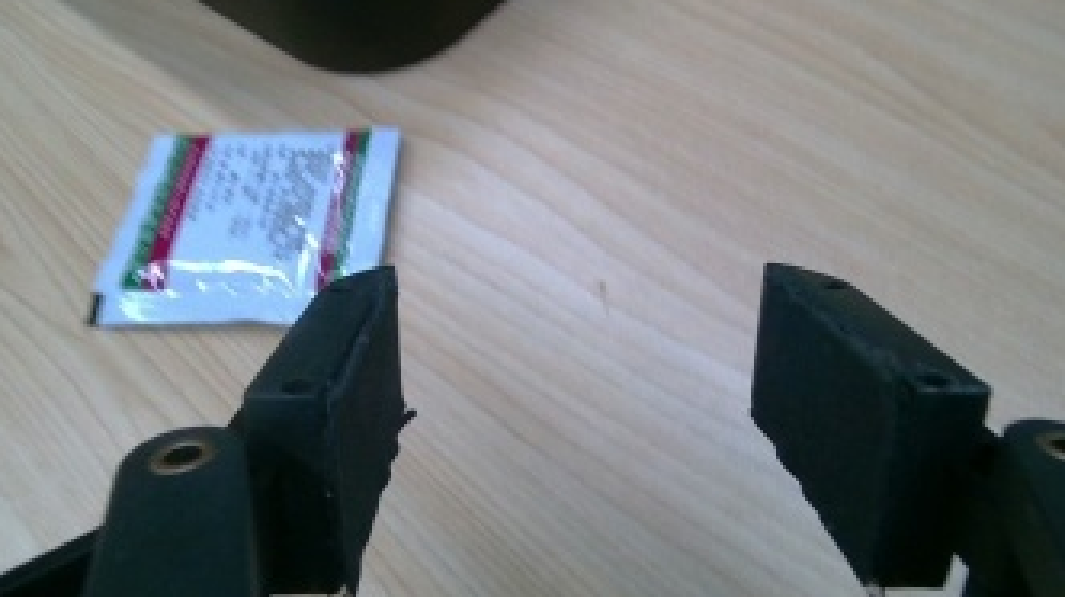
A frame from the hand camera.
How far away from the viewer does the white packet @ (258, 210) sit? (in inches) A rough figure will do.
about 8 inches
Judging by the image, how wide do you think the white packet @ (258, 210) is? (in inches) A rough figure will do.
about 3 inches
